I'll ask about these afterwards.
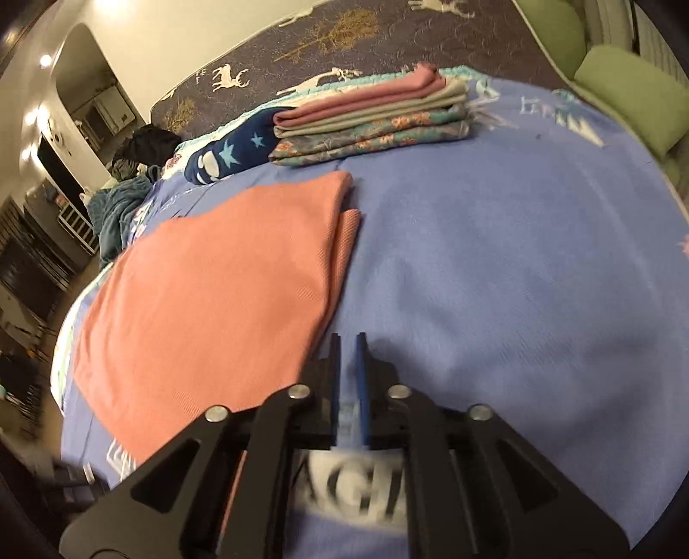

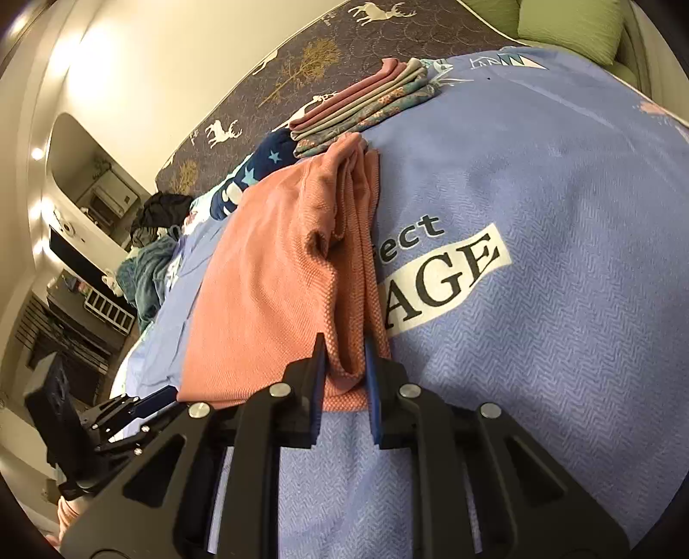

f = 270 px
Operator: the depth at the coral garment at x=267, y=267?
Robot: 18.5 cm.
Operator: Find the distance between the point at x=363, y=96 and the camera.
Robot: 30.8 cm.
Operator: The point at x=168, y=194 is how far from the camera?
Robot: 120.1 cm.
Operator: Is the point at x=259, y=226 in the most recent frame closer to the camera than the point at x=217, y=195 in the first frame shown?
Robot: Yes.
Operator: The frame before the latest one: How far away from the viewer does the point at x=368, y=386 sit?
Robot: 8.6 cm.
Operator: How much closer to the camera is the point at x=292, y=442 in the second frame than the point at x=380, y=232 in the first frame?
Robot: 11.1 cm.
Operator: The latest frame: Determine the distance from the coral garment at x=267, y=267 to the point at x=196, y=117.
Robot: 156.3 cm.
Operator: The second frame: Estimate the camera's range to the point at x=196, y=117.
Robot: 116.7 cm.
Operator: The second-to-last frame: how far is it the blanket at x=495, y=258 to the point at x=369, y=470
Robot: 13.0 cm.
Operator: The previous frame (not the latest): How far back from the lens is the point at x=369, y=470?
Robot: 9.2 cm.
